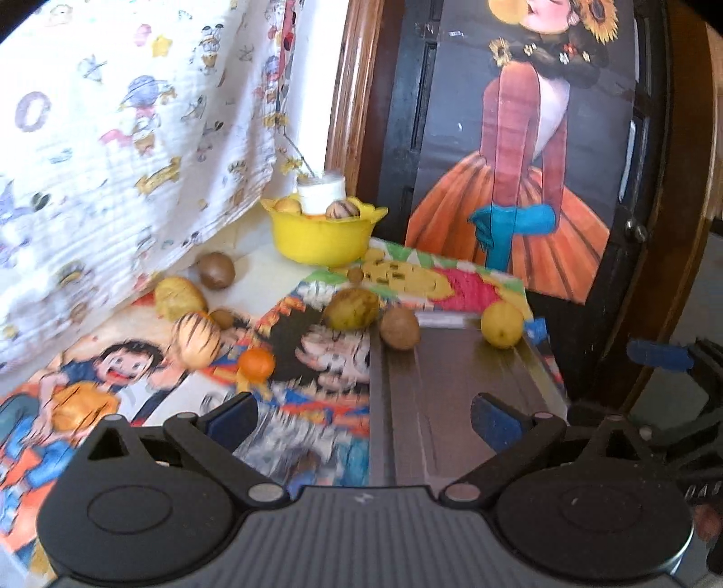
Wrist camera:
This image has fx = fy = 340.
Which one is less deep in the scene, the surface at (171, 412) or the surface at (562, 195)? surface at (171, 412)
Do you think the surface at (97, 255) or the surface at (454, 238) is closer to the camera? surface at (97, 255)
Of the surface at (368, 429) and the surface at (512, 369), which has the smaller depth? surface at (368, 429)
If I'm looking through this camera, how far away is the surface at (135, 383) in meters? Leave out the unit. 0.256
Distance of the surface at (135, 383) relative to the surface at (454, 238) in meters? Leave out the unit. 0.823
